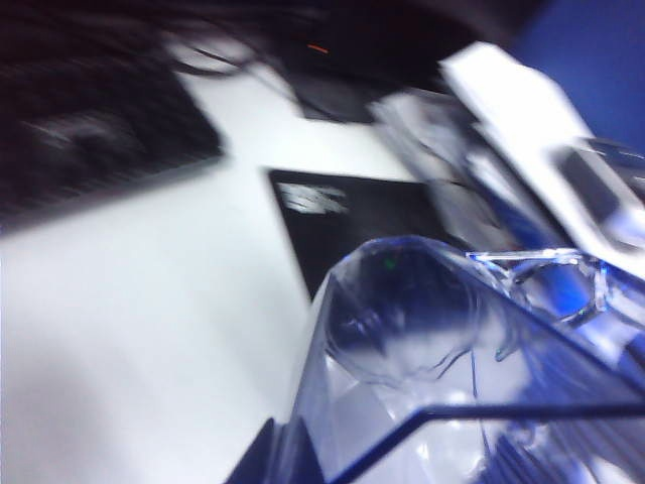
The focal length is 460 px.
dist the surface at (160, 311) to the surface at (8, 422)? Measure in inches. Answer in a sentence. Going straight from the surface at (160, 311) to the surface at (8, 422) covers 4.4 in.
I want to know how far the surface at (422, 76) is from the camera. Measure in inches. Answer in a sentence. The camera sees the surface at (422, 76) at a depth of 26.8 in.
If you stretched a string from the surface at (340, 86) straight to the surface at (422, 76), how long would it be? Measure in inches. Answer in a sentence. The segment joining the surface at (340, 86) and the surface at (422, 76) has a length of 5.1 in.
If I'm looking through this camera, how far away is the surface at (500, 20)? Measure in inches. Answer in a sentence. The camera is separated from the surface at (500, 20) by 24.7 in.
